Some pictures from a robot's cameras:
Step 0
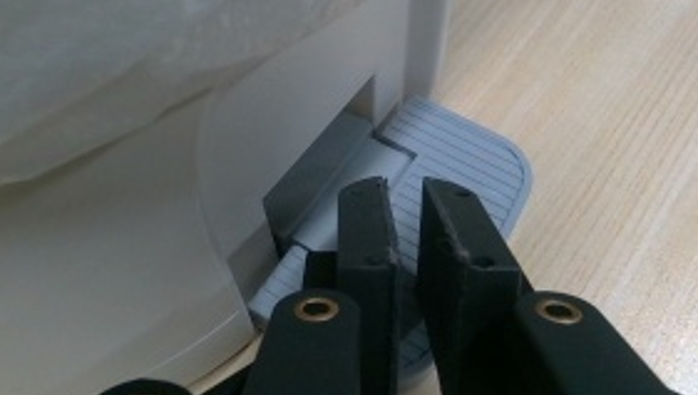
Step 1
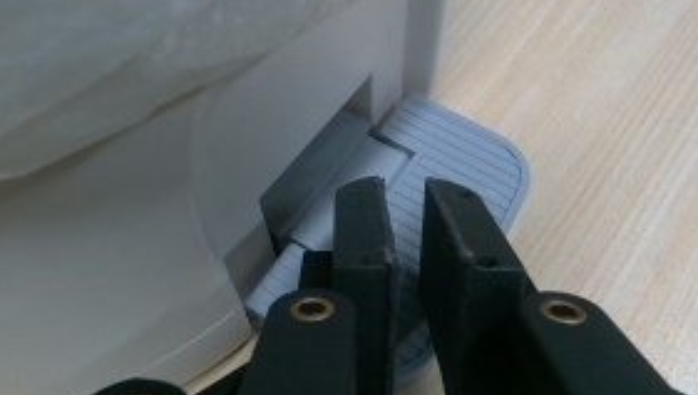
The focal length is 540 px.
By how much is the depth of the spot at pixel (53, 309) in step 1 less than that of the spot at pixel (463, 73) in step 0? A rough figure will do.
10 centimeters
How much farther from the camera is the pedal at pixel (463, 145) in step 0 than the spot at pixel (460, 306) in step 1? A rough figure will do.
5 centimeters
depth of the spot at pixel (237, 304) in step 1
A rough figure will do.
9 centimeters
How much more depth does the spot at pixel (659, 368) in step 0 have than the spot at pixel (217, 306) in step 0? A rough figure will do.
3 centimeters
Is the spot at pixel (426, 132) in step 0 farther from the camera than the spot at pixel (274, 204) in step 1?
yep
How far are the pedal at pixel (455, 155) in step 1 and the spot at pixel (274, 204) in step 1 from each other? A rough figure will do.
4 centimeters
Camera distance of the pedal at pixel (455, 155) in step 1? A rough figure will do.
11 centimeters
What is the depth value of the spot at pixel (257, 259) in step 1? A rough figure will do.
9 centimeters
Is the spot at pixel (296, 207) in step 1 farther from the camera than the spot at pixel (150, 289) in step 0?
yep
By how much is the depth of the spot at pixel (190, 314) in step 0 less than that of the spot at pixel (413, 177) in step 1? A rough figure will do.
3 centimeters
